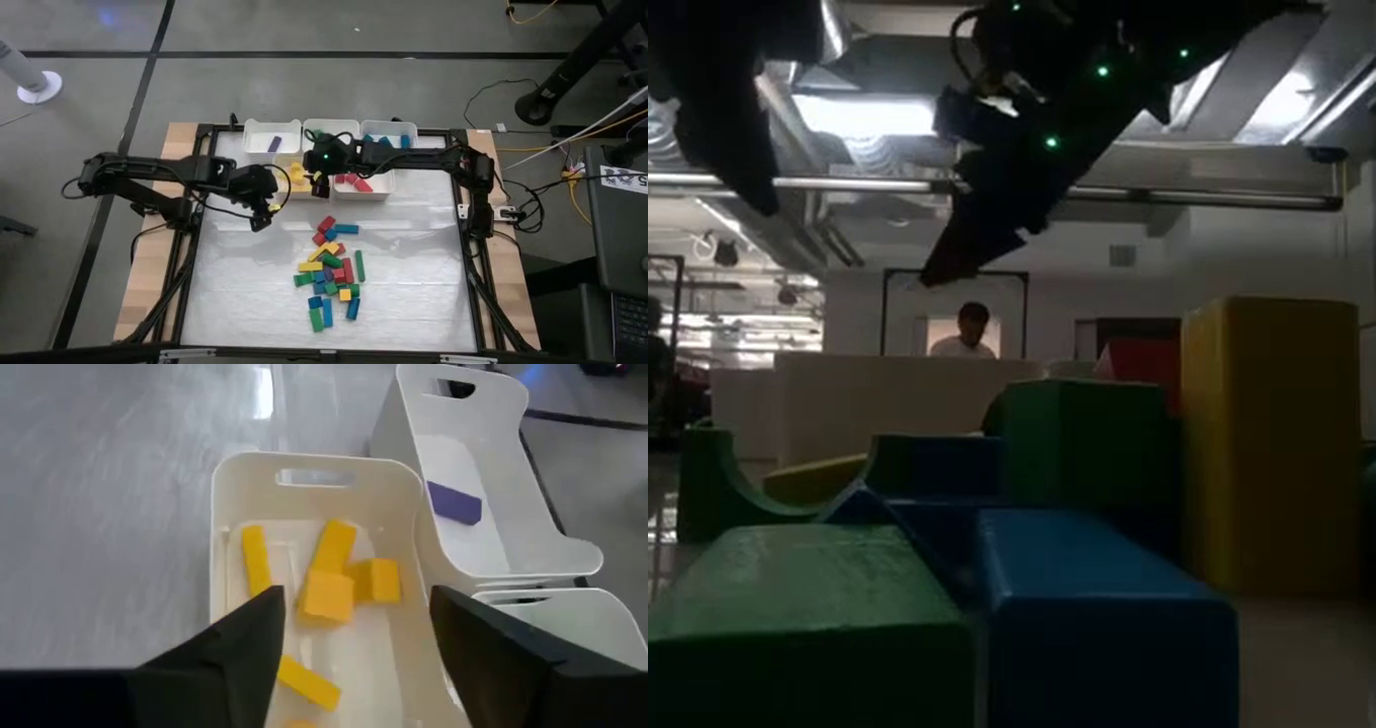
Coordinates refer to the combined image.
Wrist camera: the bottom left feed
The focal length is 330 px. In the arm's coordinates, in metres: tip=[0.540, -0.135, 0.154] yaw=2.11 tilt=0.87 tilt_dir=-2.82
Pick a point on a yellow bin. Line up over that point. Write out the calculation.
Yellow bin: pixel (228, 496)
Spot straight below the gripper: (294, 657)
Error right in the picture ≈ -0.054 m
Error up in the picture ≈ 0.096 m
Picture right, in the arm's axes = (cos(yaw), sin(yaw)) = (cos(2.11), sin(2.11)) = (-0.513, 0.858)
Picture up, in the arm's axes = (-sin(yaw), cos(yaw)) = (-0.858, -0.513)
Move = error right * picture right + error up * picture up = -0.054 * (-0.513, 0.858) + 0.096 * (-0.858, -0.513) = (-0.055, -0.096) m
New position = tip + move = (0.540, -0.135) + (-0.055, -0.096) = (0.485, -0.231) m
Distance to move = sqrt((-0.055)^2 + (-0.096)^2) = 0.111 m
Lined up before the move (within 0.02 m)? 0.111 >= 0.02, so no
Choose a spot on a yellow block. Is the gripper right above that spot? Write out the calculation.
Yellow block: pixel (328, 595)
Spot straight below the gripper: (294, 657)
Error right in the picture ≈ 0.017 m
Error up in the picture ≈ 0.036 m
Picture right, in the arm's axes = (cos(yaw), sin(yaw)) = (cos(2.11), sin(2.11)) = (-0.513, 0.858)
Picture up, in the arm's axes = (-sin(yaw), cos(yaw)) = (-0.858, -0.513)
Move = error right * picture right + error up * picture up = 0.017 * (-0.513, 0.858) + 0.036 * (-0.858, -0.513) = (-0.040, -0.004) m
New position = tip + move = (0.540, -0.135) + (-0.040, -0.004) = (0.500, -0.139) m
Distance to move = sqrt((-0.040)^2 + (-0.004)^2) = 0.040 m
Lined up (within 0.02 m)? 0.040 >= 0.02, so no
